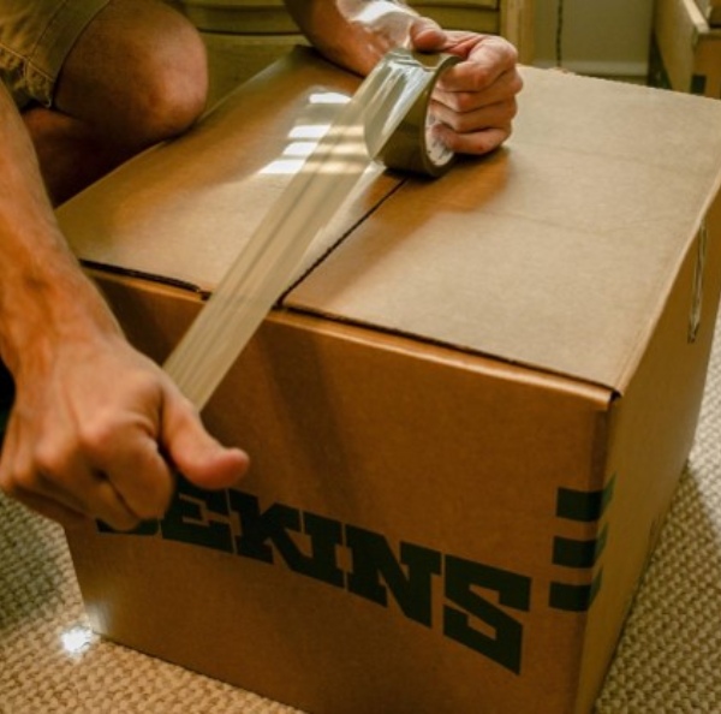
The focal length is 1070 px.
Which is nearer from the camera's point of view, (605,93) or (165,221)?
(165,221)

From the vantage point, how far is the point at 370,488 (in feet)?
2.53

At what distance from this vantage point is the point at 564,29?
203cm

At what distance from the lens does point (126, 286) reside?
2.56 feet

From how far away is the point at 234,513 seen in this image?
0.85 m

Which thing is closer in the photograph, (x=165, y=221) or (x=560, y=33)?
(x=165, y=221)

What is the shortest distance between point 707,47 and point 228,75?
718mm

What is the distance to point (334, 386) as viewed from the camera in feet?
2.42

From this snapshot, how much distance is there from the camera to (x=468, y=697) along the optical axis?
846mm

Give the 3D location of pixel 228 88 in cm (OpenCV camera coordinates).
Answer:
(-21, -43, 171)

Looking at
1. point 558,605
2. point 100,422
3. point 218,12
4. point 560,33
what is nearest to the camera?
point 100,422

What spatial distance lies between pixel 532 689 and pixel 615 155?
1.44 feet

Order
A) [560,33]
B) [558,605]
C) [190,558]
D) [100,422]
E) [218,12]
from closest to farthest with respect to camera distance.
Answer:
[100,422], [558,605], [190,558], [218,12], [560,33]

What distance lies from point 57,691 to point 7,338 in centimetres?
41

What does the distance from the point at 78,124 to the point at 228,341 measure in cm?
50

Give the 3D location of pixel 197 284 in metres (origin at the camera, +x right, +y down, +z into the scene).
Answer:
(-0.12, -0.05, 0.76)

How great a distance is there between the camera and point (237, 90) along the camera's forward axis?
3.43ft

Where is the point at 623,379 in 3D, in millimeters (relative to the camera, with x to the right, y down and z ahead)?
(162, 14, 664)

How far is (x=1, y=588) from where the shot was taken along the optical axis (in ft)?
3.52

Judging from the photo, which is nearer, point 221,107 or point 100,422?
point 100,422

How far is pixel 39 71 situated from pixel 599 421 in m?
0.69

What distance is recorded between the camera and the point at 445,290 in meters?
0.74

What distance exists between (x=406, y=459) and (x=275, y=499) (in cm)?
13
